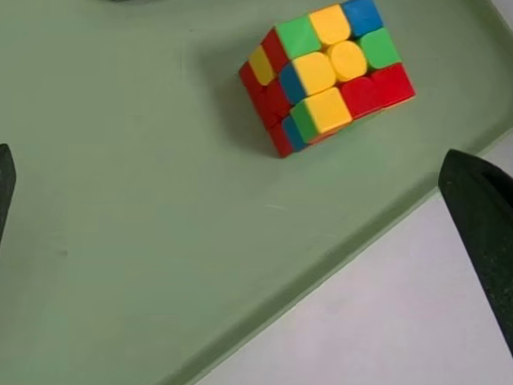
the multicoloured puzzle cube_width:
0.075m.
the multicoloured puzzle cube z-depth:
0.265m.
